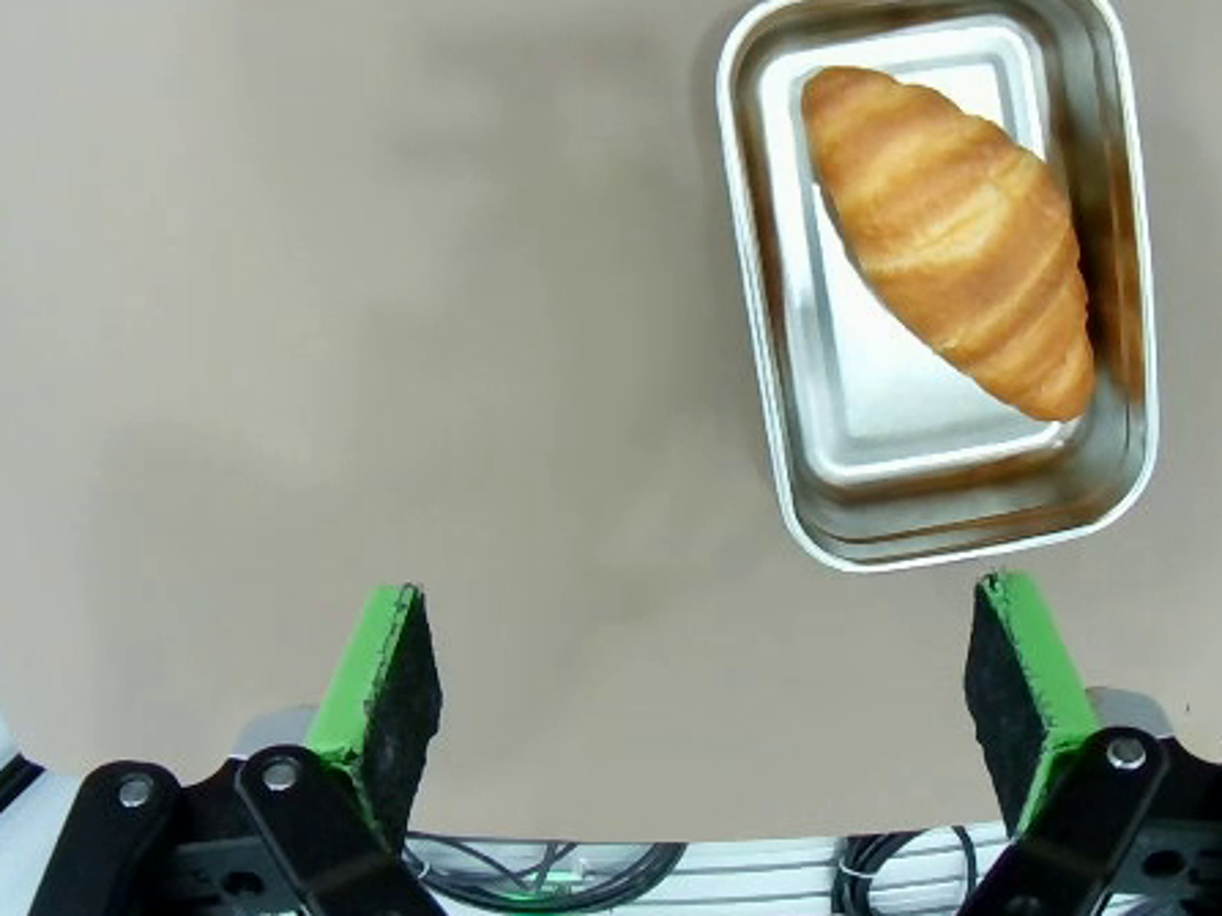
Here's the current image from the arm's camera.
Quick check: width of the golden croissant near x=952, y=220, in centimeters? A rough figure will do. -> The golden croissant near x=952, y=220 is roughly 7 centimeters across.
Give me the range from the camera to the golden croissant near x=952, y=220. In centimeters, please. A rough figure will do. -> The range from the camera to the golden croissant near x=952, y=220 is 29 centimeters.
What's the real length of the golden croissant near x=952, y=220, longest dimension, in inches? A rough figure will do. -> The length of the golden croissant near x=952, y=220 is about 5 inches.
